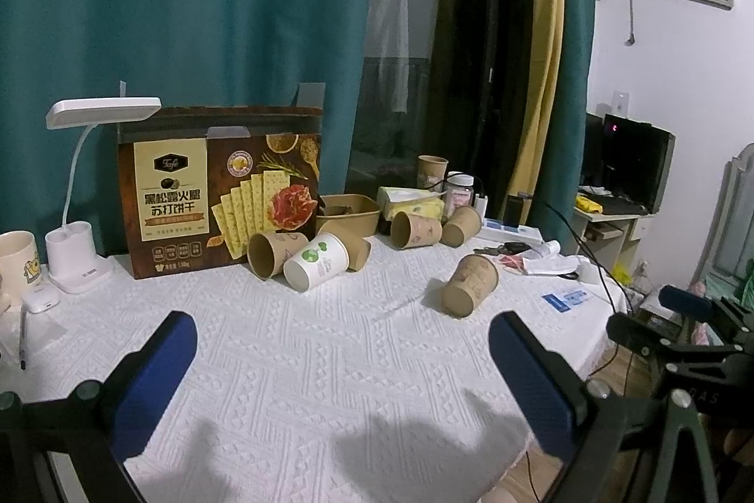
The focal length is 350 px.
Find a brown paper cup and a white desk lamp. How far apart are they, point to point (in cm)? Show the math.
Brown paper cup: at (268, 250), depth ≈ 54.4 cm
White desk lamp: at (76, 267), depth ≈ 43.1 cm
Difference across the image ≈ 30.5 cm
Depth difference = 54.4 - 43.1 = 11.3 cm
Distance = √(difference across the image² + depth difference²) = √(30.5² + 11.3²) = 32.5 cm
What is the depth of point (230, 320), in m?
0.43
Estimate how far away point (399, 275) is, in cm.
58.4
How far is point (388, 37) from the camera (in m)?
1.27
